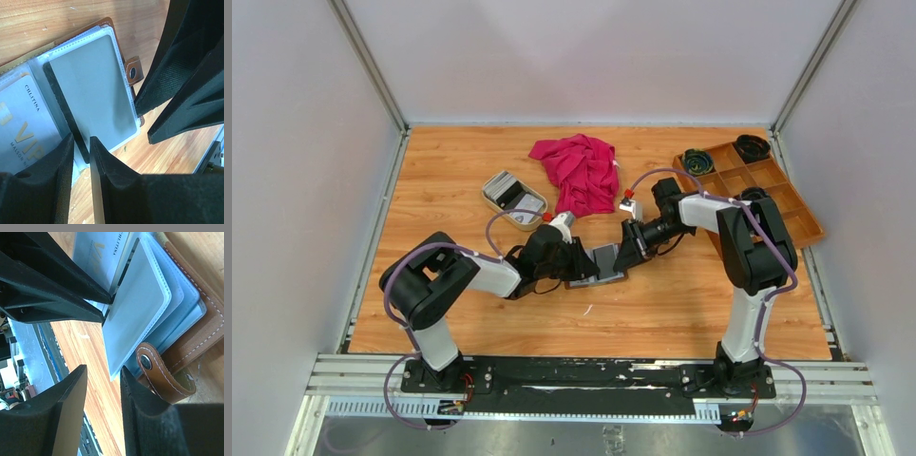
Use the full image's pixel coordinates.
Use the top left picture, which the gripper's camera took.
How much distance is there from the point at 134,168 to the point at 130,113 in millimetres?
93

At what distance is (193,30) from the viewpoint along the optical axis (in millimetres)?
154

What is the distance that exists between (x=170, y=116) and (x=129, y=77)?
0.048 meters

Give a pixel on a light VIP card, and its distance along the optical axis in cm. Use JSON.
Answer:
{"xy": [1, 135], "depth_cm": 10.4}

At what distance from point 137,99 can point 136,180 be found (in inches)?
5.18

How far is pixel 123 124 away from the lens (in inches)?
6.67

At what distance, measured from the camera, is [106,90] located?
0.153 meters

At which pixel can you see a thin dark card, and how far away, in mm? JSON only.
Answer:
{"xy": [62, 100], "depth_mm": 136}

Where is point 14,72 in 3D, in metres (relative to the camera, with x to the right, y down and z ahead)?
(-0.057, -0.023, 0.110)

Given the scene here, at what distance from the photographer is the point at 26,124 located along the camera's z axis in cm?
11.6

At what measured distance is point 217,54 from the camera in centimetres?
12.7

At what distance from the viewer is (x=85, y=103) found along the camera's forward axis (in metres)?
0.145

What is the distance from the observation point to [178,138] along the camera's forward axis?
0.330m

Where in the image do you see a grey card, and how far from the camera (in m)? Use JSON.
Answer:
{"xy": [94, 88], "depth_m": 0.147}

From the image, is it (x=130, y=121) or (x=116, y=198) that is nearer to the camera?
(x=116, y=198)

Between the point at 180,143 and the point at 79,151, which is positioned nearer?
the point at 79,151

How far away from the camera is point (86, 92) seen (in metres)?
0.144

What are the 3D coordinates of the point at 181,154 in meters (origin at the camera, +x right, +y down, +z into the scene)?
(0.111, 0.069, 0.344)

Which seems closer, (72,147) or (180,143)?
(72,147)

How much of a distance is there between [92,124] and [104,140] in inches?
0.75
